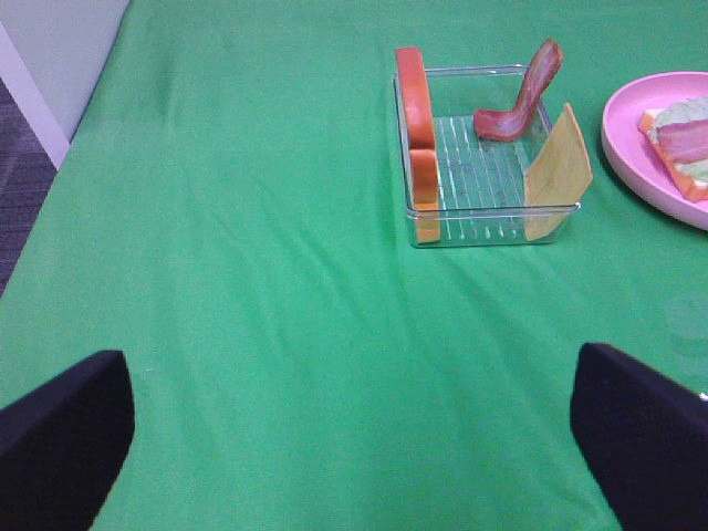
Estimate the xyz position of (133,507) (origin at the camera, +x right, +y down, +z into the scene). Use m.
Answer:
(-0.132, 0.161, 0.334)

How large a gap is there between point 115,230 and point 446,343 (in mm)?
298

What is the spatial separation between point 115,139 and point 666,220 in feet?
1.709

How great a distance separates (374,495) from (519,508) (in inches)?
3.39

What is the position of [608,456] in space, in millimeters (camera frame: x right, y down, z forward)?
(50, 42, 108)

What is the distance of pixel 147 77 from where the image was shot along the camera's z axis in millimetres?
626

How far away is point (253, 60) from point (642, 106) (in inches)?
16.62

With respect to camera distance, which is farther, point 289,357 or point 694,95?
point 694,95

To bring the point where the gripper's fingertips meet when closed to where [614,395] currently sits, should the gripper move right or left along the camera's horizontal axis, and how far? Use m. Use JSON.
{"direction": "right", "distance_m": 0.050}

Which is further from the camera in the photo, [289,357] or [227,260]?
[227,260]

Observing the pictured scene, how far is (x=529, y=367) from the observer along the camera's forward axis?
15.11 inches

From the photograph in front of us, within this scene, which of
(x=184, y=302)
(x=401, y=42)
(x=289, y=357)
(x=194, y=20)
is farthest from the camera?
(x=194, y=20)

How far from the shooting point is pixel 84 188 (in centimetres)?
51.3

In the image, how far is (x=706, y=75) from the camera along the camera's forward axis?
0.545m

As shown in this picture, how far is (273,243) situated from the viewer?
0.463m

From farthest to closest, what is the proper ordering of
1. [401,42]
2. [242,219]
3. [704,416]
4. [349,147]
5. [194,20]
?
[194,20], [401,42], [349,147], [242,219], [704,416]

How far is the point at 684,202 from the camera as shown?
0.436 m

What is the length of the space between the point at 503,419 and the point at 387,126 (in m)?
0.313

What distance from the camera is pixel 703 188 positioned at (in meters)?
0.458

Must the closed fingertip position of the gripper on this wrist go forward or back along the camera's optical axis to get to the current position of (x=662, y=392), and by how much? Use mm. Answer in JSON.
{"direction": "back", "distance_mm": 26}

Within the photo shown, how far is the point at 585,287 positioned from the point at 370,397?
19.1 cm

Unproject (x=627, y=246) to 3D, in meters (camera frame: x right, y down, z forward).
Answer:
(0.226, 0.004, 0.451)

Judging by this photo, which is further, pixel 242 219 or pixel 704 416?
pixel 242 219

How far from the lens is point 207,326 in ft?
1.356

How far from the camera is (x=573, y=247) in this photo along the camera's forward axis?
45.1 centimetres

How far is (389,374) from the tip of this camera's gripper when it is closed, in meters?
0.272

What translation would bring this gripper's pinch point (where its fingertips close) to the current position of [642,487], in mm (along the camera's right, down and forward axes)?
(52, 12, -23)
